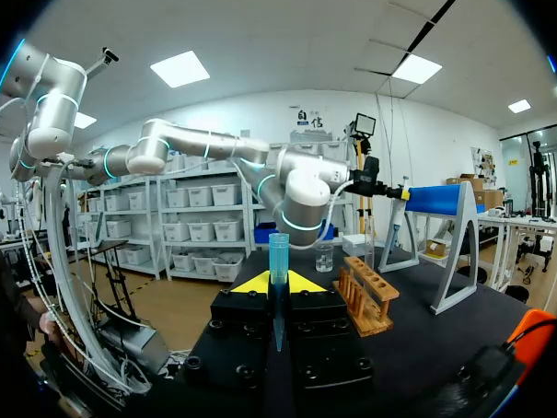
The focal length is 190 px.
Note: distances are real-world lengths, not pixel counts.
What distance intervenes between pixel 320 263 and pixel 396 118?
10.053 feet

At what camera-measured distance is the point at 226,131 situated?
8.554 ft

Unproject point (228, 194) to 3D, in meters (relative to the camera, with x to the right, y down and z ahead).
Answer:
(-0.561, -0.160, 2.142)

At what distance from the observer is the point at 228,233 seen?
7.105 feet

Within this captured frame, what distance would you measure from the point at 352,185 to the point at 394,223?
178 millimetres

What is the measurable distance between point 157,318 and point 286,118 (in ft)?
9.460

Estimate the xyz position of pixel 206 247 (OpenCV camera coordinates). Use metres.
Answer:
(-0.981, 0.526, 2.500)

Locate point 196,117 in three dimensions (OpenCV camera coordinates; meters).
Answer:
(-1.297, -1.431, 2.623)

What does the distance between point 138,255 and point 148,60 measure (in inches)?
105.01

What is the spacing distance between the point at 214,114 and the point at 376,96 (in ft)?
8.568

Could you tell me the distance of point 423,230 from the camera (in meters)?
2.546

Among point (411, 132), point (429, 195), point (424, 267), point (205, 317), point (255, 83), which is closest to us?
point (429, 195)

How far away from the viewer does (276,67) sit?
6.465 ft

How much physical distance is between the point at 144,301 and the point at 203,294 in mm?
707

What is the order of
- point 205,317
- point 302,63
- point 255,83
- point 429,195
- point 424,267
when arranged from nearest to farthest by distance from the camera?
point 429,195 < point 424,267 < point 205,317 < point 302,63 < point 255,83

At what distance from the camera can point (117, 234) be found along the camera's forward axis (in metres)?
2.223

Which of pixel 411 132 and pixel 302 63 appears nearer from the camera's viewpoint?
pixel 302 63

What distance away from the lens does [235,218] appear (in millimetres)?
2555

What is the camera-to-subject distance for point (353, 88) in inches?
95.29

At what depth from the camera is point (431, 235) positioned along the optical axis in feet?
8.281

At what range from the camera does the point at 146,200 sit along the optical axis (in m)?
2.105

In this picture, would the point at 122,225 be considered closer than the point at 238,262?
No
